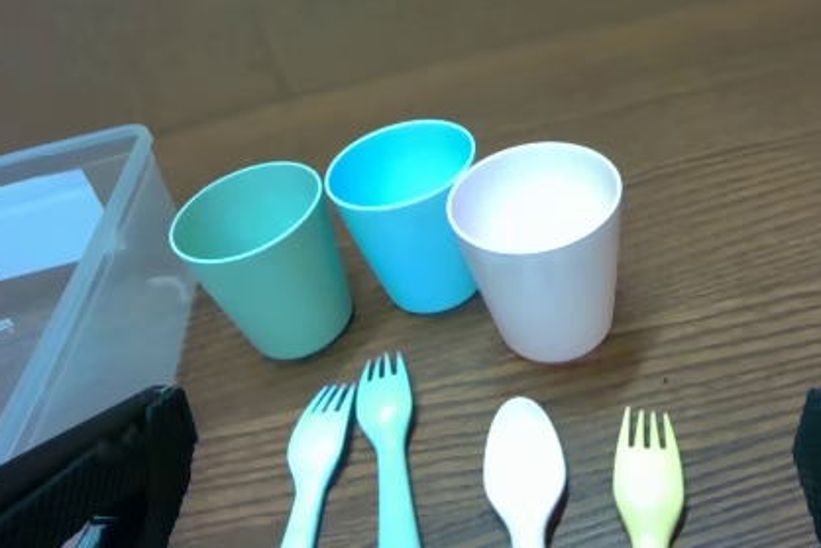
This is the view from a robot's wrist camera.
how much do i slide the jaws over and up or down so they're lined up on the yellow fork

Right by 61 millimeters and down by 125 millimeters.

Is the container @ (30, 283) located at the right of the gripper, in this picture? Reply YES or NO.

NO.

How far does the arm still need to advance before the fingertips are even with the yellow fork?

About 108 millimeters.

